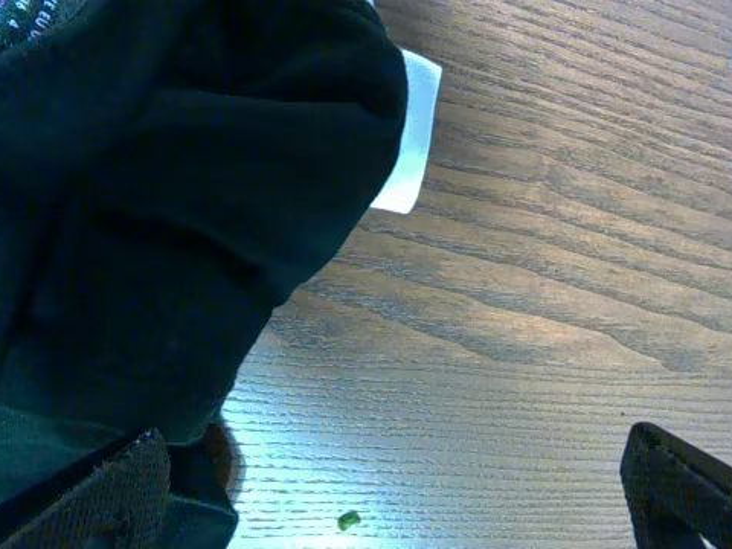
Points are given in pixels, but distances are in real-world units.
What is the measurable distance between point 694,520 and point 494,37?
0.551 ft

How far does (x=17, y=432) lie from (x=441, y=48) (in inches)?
6.81

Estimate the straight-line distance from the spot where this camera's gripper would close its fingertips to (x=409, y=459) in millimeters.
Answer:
98

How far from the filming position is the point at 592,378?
0.659 ft

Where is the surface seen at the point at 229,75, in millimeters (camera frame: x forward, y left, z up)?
(126, 34, 50)

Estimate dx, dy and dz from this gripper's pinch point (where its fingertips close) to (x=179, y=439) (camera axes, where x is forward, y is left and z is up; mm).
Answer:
(35, 51, -9)

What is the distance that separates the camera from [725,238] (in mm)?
212

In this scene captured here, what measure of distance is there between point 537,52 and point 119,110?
150 millimetres

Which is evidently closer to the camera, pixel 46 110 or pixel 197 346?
pixel 46 110

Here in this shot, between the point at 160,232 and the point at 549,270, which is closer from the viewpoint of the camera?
the point at 160,232

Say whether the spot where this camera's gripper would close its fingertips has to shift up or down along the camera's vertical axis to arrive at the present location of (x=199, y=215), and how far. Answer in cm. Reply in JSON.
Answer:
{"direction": "up", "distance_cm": 4.9}

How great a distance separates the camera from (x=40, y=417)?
0.389 feet

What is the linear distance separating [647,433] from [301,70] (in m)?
0.112

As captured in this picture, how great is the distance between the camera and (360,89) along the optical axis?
13.0 cm

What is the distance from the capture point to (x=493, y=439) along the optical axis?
0.632 feet

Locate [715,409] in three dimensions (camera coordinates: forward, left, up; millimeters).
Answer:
(217, -159, -61)

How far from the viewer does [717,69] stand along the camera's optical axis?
20.6cm

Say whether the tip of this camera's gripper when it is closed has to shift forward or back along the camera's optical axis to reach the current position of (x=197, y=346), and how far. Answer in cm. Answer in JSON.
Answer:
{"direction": "forward", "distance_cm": 3.7}

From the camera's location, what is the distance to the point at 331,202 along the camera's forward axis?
141mm

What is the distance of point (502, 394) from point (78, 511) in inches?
6.05

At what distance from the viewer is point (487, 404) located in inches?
7.51

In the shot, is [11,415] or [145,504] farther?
[11,415]

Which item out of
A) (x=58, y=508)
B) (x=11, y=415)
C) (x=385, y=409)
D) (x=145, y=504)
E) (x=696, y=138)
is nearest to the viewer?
(x=58, y=508)

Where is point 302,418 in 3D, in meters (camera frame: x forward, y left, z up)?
(0.175, 0.022, -0.051)

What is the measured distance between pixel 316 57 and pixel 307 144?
0.88 inches

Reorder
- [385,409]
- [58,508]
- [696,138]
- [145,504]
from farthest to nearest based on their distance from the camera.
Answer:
[696,138]
[385,409]
[145,504]
[58,508]

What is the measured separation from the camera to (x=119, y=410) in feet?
0.401
